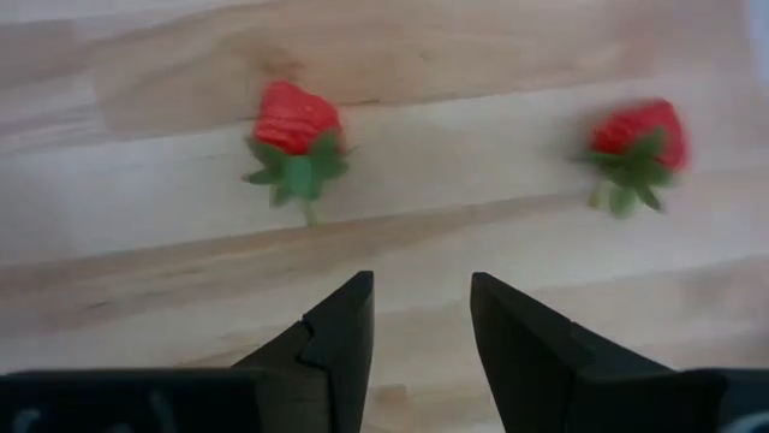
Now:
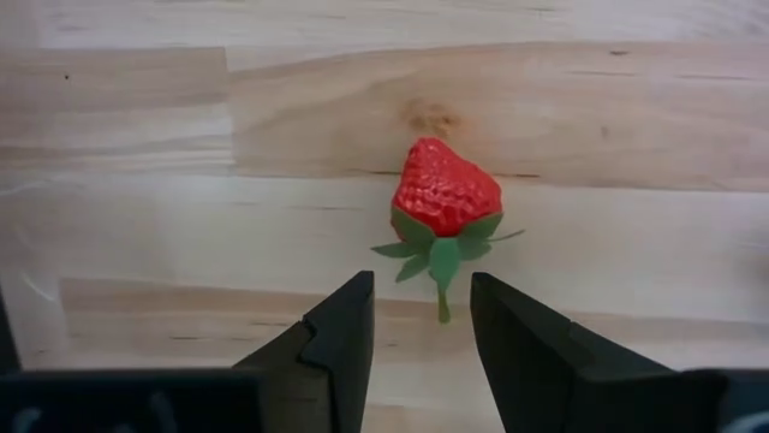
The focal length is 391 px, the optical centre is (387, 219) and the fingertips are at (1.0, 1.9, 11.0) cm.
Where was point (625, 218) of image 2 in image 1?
[452, 125]
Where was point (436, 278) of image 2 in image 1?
[297, 192]
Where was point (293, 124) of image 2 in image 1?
[157, 85]
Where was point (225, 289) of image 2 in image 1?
[130, 250]
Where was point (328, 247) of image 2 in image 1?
[216, 192]
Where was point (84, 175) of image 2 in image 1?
out of view
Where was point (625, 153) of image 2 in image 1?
[440, 72]
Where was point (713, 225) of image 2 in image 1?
[519, 121]
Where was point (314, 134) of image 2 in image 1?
[178, 92]
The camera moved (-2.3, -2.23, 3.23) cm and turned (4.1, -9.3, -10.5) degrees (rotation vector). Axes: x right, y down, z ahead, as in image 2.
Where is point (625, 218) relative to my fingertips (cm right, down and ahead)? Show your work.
Match in image 1: (452, 125)
Lens distortion: small
Without the rotation = (452, 125) rotated by (-4.1, 9.3, 10.5) degrees = (532, 170)
Parallax in x = 532 - 625 = -93 px
Pixels from centre = 532 - 387 = 145 px
Depth = (focal length * move right - pixels from centre * move ahead) / parallax = (391 * (-2.3) - 145 * 3.23) / (-93) = (-899.3 - 468.35) / (-93) = -1367.65 / (-93) = 14.7 cm
Right of the camera ≈ 9.1 cm
Down from the camera ≈ -0.1 cm
Offset = (right, down, depth) - fingertips = (9.1, -0.1, 14.7) - (1.0, 1.9, 11.0) = (8.1, -2.0, 3.7) cm
Between the fingers? no
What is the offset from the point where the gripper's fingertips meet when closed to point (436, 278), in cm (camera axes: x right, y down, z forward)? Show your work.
Match in image 1: (297, 192)
Lens distortion: small
Without the rotation = (297, 192) rotated by (-4.1, 9.3, 10.5) degrees = (366, 210)
Parallax in x = 366 - 436 = -70 px
Pixels from centre = 366 - 387 = -21 px
Depth = (focal length * move right - pixels from centre * move ahead) / parallax = (391 * (-2.3) - (-21) * 3.23) / (-70) = (-899.3 - (-67.83)) / (-70) = -831.47 / (-70) = 11.9 cm
Right of the camera = (x - centre x) * depth / focal length = (436 - 387) * 11.9 / 391 = 1.5 cm
Down from the camera = (y - centre y) * depth / focal length = (278 - 219) * 11.9 / 391 = 1.8 cm
Offset = (right, down, depth) - fingertips = (1.5, 1.8, 11.9) - (1.0, 1.9, 11.0) = (0.5, -0.1, 0.9) cm
Between the fingers? maybe
